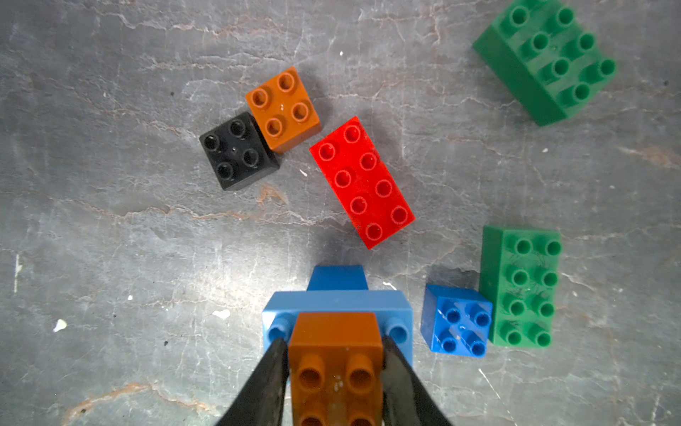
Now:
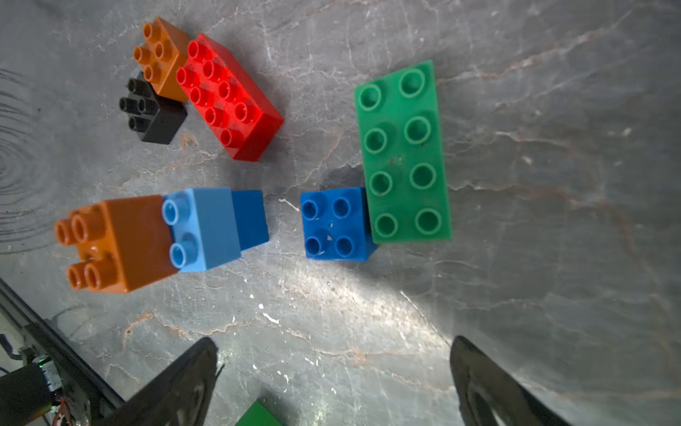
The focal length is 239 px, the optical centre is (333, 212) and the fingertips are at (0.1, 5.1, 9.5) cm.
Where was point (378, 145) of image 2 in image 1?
[522, 282]
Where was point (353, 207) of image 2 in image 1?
[490, 320]
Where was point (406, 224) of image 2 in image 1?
[527, 340]
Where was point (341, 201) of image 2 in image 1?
[484, 315]
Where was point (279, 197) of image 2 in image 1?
[384, 280]
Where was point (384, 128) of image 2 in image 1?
[528, 271]
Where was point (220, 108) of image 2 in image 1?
[372, 201]
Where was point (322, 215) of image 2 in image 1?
[461, 321]
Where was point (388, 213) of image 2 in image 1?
[519, 330]
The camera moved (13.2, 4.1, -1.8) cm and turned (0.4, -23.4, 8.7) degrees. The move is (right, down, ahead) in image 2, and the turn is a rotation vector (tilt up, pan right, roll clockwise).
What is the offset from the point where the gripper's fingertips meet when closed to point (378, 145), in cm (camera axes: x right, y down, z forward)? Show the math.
In image 1: (522, 282)
Lens distortion: small
Without the rotation = (522, 282) rotated by (-0.4, 23.4, -8.7) degrees = (798, 272)
Shift in x = 798 - 378 = 420 px
Pixels from centre = 798 - 333 = 465 px
Depth = (focal length * move right - pixels from centre * move ahead) / shift = (239 * 13.2 - 465 * (-1.8)) / 420 = (3154.8 - (-837)) / 420 = 3991.8 / 420 = 9.5 cm
Right of the camera ≈ 1.8 cm
Down from the camera ≈ -2.5 cm
From the fingertips = (right, down, depth) - fingertips = (1.8, -2.5, 9.5) - (0.1, 5.1, 9.5) = (1.7, -7.6, 0.0) cm
Between the fingers? no
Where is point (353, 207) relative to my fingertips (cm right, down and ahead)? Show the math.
In image 1: (490, 320)
Lens distortion: small
Without the rotation = (490, 320) rotated by (-0.4, 23.4, -8.7) degrees = (727, 333)
Shift in x = 727 - 353 = 374 px
Pixels from centre = 727 - 333 = 394 px
Depth = (focal length * move right - pixels from centre * move ahead) / shift = (239 * 13.2 - 394 * (-1.8)) / 374 = (3154.8 - (-709.2)) / 374 = 3864 / 374 = 10.3 cm
Right of the camera = (x - centre x) * depth / focal length = (353 - 333) * 10.3 / 239 = 0.9 cm
Down from the camera = (y - centre y) * depth / focal length = (207 - 212) * 10.3 / 239 = -0.2 cm
From the fingertips = (right, down, depth) - fingertips = (0.9, -0.2, 10.3) - (0.1, 5.1, 9.5) = (0.8, -5.3, 0.8) cm
Between the fingers? no
